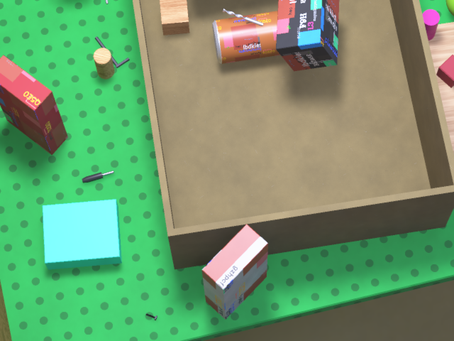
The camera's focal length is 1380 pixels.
> From the camera, how far is the spot at 299,146?
2.06 m
> From this vantage point, how far off is the cylinder at 430,22?
2.06 m
> How far do you reckon the spot at 299,146 is from the cylinder at 430,22?
0.27 m
